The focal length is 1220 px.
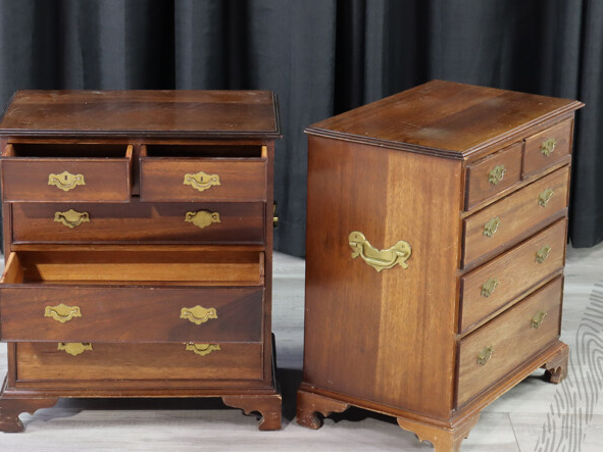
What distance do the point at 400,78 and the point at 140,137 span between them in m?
1.15

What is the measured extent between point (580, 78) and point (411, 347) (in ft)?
4.12

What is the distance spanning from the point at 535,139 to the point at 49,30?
4.61 ft

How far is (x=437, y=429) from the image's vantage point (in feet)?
7.45

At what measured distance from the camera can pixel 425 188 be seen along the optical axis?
2153 mm

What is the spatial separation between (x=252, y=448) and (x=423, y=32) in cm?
135

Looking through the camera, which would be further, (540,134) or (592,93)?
(592,93)

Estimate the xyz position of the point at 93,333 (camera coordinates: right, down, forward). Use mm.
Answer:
(-390, 201, 2274)

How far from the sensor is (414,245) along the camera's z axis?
2.20m

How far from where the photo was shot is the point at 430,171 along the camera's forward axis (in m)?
2.14

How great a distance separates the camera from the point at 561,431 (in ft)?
7.89

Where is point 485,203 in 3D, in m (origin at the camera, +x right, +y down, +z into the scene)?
(0.33, -0.04, 2.20)

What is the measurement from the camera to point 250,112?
235 centimetres

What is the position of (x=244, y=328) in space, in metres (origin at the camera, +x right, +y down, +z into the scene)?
(-0.11, 0.19, 2.28)

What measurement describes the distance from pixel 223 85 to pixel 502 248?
1124 millimetres

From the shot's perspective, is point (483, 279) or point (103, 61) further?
point (103, 61)

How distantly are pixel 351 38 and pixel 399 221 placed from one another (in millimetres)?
1071

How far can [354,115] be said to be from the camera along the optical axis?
2317 millimetres

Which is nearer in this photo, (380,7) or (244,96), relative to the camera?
(244,96)

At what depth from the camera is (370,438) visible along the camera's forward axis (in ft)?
7.80

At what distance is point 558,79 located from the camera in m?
3.18
